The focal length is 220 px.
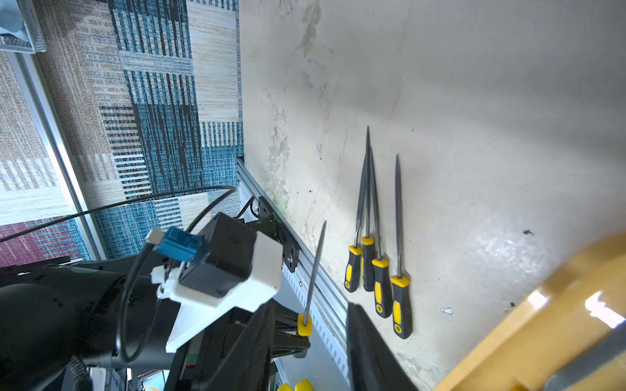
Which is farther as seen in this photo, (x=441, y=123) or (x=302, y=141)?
(x=302, y=141)

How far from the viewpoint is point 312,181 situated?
35.1 cm

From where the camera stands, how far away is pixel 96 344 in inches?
5.18

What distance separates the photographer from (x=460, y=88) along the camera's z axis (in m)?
0.159

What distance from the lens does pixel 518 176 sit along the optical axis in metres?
0.139

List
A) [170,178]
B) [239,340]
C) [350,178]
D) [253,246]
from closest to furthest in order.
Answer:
[239,340] < [253,246] < [350,178] < [170,178]

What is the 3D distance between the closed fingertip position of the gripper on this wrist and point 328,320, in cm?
30.8

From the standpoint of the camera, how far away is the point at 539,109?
0.415 ft

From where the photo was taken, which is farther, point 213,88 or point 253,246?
point 213,88

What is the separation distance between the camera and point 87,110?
1.609 ft

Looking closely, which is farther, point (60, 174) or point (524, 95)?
point (60, 174)

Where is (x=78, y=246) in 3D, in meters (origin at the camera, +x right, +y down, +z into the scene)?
(-0.623, 0.133, 0.591)

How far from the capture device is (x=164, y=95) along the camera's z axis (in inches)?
21.71

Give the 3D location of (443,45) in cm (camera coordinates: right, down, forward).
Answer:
(10.0, -10.3, 16.3)

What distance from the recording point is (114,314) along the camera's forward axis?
0.136 m

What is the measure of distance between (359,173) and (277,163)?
9.46 inches

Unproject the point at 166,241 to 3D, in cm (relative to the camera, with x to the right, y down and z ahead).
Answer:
(-6.8, 2.1, 10.4)

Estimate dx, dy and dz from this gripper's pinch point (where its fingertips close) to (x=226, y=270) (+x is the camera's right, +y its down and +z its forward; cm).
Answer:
(-3.8, -1.8, 0.4)

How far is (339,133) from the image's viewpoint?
0.277 m

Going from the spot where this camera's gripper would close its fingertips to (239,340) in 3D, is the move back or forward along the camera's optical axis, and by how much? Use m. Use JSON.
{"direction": "back", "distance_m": 0.022}

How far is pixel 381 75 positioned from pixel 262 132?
0.336m

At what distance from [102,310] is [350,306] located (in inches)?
6.02

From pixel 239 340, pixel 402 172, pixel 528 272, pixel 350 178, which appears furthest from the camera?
pixel 350 178

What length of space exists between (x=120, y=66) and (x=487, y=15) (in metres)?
0.658

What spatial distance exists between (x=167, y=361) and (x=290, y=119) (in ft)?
1.089

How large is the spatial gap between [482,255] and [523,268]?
2.3 centimetres

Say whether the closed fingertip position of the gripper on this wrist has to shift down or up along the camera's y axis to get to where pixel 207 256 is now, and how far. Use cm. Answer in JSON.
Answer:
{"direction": "up", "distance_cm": 2.5}
